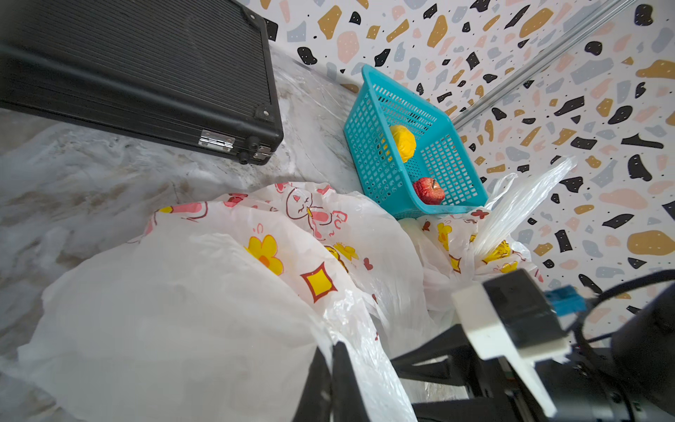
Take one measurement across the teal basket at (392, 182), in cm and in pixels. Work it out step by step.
Physical span ≈ 24.5 cm
Edges: (363, 67), (436, 214)
Span in pixels = √((436 - 363)² + (214 - 67)²) = 164 px
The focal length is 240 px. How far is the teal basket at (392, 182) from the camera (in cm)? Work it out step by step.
Depth = focal length · physical span / span in pixels = 240 · 24.5 / 164 = 35.9 cm
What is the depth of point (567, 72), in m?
0.608
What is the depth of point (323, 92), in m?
0.470
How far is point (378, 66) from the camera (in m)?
0.546
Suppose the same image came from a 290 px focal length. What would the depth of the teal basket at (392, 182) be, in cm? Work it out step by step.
Depth = focal length · physical span / span in pixels = 290 · 24.5 / 164 = 43.3 cm
